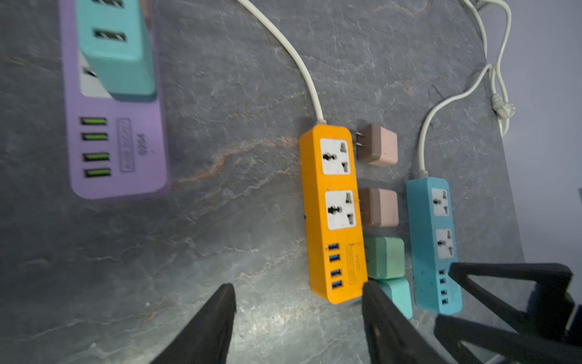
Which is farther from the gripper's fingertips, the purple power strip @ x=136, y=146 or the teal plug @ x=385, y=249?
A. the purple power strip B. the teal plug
B
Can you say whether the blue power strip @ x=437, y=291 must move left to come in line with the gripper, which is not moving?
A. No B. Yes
B
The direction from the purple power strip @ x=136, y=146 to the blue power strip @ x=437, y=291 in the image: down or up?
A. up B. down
B
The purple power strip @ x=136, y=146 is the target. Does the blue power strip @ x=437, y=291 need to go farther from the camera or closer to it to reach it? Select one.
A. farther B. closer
B
